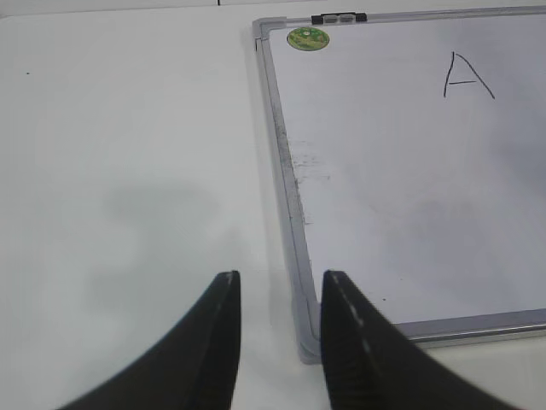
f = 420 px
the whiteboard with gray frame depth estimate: 42 centimeters
